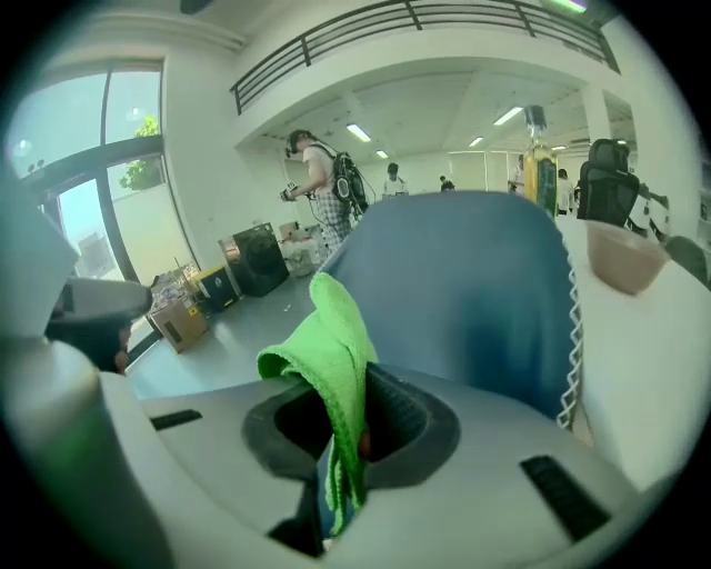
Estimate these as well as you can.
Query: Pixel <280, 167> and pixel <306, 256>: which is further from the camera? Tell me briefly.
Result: Pixel <280, 167>, it's more distant.
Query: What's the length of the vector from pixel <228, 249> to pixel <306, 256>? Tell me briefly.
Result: approx 1.02 m
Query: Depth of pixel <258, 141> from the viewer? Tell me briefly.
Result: Around 2.33 m.
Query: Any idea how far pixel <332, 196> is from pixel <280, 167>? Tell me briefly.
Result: The distance is about 2.89 m.
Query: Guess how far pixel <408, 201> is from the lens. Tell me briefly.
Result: That's 0.22 m.
